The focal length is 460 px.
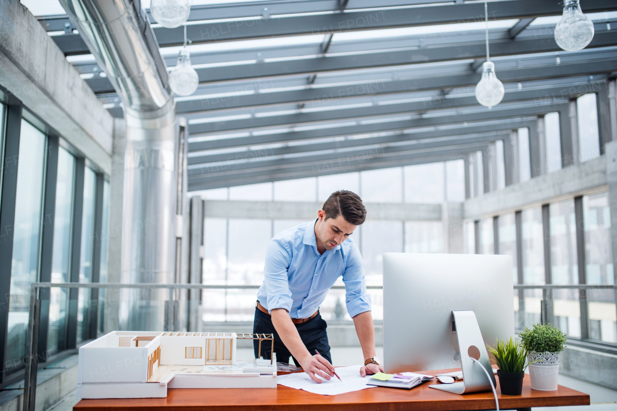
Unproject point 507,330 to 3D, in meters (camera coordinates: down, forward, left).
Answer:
(0.49, 1.82, -0.79)

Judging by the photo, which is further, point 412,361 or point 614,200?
point 614,200

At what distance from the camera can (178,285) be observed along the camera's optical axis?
3.54 metres

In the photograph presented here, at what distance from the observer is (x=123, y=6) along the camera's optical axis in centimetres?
264

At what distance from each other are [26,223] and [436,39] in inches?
179

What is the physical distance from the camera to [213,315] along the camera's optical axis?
176 inches

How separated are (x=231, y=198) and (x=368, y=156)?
344 centimetres

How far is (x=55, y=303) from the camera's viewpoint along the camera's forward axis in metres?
3.66

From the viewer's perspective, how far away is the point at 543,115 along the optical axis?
814 centimetres

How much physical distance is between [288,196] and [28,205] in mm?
7537

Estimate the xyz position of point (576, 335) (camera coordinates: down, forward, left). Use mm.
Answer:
(1543, 5457, -3175)

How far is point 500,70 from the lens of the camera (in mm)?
5750

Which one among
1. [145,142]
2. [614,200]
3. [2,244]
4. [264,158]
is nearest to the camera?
[2,244]

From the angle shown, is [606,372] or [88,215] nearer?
[606,372]

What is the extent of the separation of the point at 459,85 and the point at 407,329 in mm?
4987

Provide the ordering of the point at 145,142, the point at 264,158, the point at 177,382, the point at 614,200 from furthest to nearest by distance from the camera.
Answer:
the point at 264,158, the point at 614,200, the point at 145,142, the point at 177,382

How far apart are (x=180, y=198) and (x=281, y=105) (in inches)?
79.9

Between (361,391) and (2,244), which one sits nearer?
(361,391)

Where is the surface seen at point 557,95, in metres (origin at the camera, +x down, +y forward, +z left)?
(-1.69, 7.11, -3.84)

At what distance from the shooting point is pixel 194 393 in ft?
5.24

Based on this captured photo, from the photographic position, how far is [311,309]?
2309mm

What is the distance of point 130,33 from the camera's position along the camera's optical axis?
288 centimetres

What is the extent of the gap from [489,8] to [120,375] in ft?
14.3
